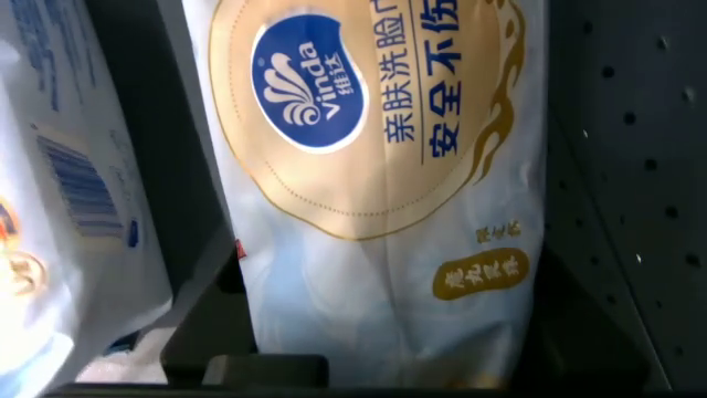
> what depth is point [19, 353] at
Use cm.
7.8
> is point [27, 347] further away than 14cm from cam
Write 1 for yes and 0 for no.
0
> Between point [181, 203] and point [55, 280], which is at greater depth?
point [181, 203]
